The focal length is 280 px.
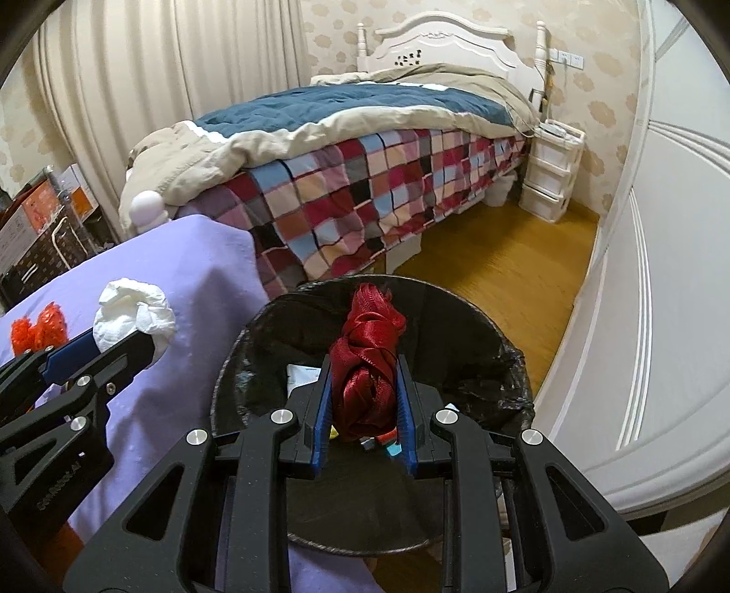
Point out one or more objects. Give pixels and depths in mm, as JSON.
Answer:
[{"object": "purple table", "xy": [182, 283], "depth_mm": 217}]

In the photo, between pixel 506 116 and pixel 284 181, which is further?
pixel 506 116

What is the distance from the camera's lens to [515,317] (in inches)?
36.77

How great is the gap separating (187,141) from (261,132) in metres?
0.404

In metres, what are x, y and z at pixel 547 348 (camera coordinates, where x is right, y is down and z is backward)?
(0.632, 0.190, -0.822)

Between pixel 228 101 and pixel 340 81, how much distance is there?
84.0cm

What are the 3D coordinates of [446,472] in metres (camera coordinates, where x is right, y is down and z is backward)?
(0.022, 0.048, -0.062)

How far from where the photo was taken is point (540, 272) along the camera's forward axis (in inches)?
42.92

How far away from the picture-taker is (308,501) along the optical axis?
7.19 inches

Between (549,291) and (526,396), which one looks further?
(549,291)

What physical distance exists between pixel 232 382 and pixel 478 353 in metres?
0.237

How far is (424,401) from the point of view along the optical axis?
86 millimetres

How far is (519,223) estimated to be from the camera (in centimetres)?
135.3

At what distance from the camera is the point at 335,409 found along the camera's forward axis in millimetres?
98

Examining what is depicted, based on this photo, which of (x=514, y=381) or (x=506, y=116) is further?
(x=506, y=116)

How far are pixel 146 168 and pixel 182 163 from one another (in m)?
0.277

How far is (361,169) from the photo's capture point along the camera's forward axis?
61.0cm

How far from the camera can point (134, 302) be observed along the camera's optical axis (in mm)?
104
